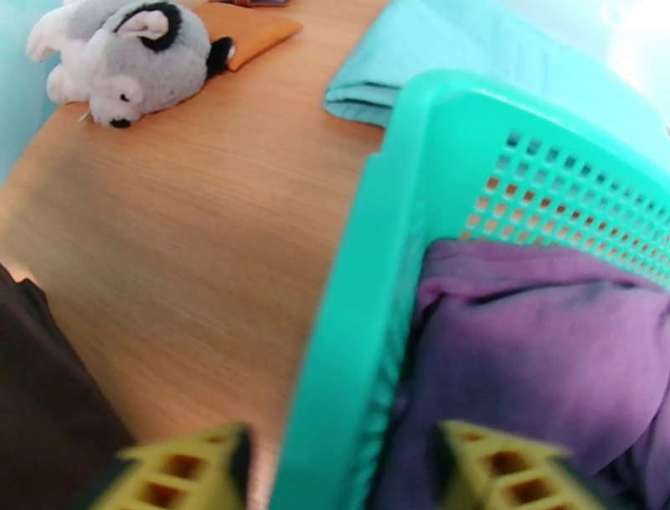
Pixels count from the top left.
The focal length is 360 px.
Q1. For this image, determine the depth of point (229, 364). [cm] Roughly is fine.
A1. about 18 centimeters

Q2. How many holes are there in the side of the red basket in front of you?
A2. The basket is green, not red.

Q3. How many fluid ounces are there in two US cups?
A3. Two US cups make 16 US fluid ounces.

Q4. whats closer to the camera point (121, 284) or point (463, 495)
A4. point (463, 495)

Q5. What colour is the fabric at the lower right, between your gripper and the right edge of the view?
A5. Purple.

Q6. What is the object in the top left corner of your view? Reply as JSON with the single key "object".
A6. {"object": "grey and white plush toy animal"}

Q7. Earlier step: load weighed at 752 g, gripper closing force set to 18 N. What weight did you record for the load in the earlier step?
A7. The load was recorded at 752 g.

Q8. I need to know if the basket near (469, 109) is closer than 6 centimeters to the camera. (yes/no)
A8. no

